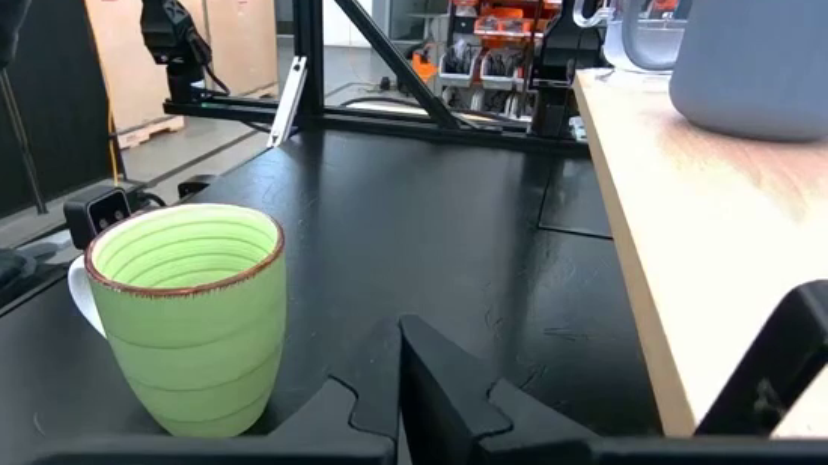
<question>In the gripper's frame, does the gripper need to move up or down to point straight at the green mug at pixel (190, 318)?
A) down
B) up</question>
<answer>A)</answer>
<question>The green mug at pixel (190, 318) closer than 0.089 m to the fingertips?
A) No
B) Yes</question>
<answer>A)</answer>
